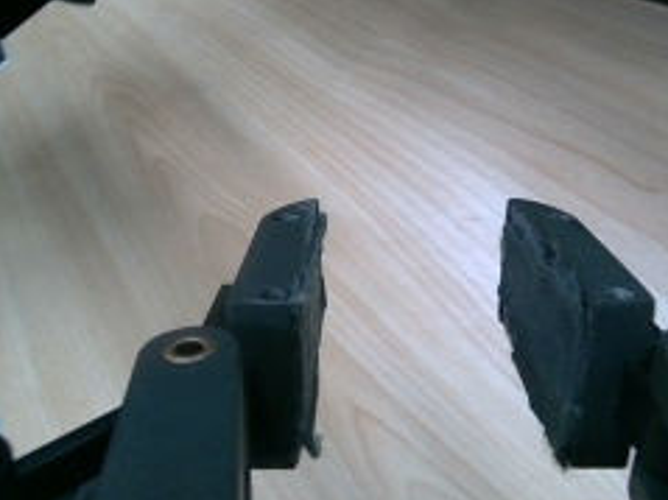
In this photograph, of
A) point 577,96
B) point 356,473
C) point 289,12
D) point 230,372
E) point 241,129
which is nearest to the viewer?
point 230,372

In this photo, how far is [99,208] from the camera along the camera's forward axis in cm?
32.9

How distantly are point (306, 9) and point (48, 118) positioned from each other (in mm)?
185

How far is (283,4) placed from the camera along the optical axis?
1.166 feet

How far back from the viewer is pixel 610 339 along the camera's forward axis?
0.072 m

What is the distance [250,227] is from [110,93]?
0.171 metres

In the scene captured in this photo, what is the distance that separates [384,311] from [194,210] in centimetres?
11.8

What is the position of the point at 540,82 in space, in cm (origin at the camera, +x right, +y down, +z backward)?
(8.7, -7.1, -24.9)

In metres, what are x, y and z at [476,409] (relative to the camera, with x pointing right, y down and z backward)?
(0.046, 0.051, -0.195)

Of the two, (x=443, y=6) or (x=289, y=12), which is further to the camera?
(x=289, y=12)

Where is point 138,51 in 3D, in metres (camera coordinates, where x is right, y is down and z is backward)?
(-0.127, -0.130, -0.395)

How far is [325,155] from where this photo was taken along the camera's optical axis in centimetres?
27.9

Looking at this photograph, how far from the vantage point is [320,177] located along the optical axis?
0.896ft

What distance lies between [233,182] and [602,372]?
240 mm

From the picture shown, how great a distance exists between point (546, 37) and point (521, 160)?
0.067 metres

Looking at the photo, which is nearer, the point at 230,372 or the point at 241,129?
the point at 230,372

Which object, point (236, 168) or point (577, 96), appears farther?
point (236, 168)

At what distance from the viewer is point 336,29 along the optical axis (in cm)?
32.3

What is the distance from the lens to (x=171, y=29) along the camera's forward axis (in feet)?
1.284

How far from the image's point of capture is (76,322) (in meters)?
0.292

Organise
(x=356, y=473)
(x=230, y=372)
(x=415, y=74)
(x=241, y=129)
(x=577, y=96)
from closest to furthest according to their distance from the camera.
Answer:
(x=230, y=372) → (x=356, y=473) → (x=577, y=96) → (x=415, y=74) → (x=241, y=129)

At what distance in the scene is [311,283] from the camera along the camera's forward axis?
82 mm

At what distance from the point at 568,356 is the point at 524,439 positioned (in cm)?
11.9
